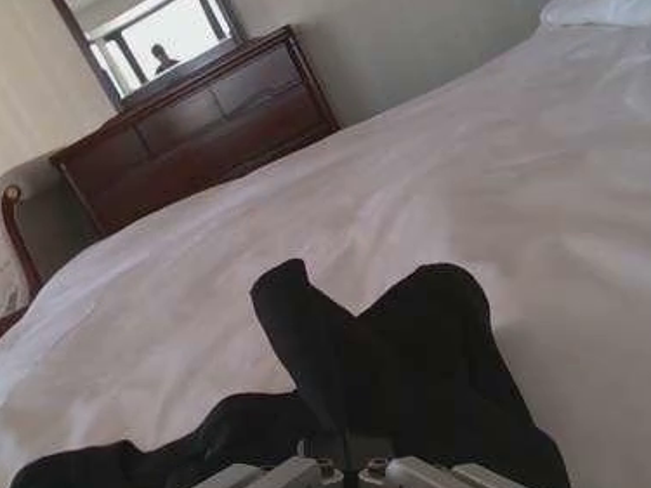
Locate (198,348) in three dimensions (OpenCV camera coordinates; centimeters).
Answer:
(-10.4, 8.6, 55.4)

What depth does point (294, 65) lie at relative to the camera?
273.9 cm

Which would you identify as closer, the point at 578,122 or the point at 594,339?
the point at 594,339

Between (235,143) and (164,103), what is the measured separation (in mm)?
326

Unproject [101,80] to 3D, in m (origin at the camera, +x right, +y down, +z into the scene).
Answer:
(-1.031, -0.749, 3.154)

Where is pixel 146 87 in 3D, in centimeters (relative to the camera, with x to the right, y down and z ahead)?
(-83.2, -72.4, 319.5)

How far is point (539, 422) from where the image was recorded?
294 millimetres

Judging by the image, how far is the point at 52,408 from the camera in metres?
0.588

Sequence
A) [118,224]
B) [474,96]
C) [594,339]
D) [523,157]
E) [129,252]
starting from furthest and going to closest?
[118,224], [129,252], [474,96], [523,157], [594,339]

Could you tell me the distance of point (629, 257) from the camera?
371 millimetres

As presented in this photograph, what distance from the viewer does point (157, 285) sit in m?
0.800

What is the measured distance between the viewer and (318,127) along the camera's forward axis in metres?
2.812

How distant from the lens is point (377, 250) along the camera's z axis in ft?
1.787

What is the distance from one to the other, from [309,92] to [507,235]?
2.399 metres

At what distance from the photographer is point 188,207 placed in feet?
4.050

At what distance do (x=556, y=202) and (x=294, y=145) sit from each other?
240.6 cm

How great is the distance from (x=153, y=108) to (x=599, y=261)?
8.583 ft

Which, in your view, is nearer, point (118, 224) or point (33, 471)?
point (33, 471)

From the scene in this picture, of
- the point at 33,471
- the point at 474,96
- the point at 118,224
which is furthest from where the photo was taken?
the point at 118,224

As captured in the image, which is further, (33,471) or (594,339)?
(33,471)

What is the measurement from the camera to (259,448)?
342mm

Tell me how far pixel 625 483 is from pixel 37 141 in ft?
11.387

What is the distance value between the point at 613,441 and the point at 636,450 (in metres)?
0.010
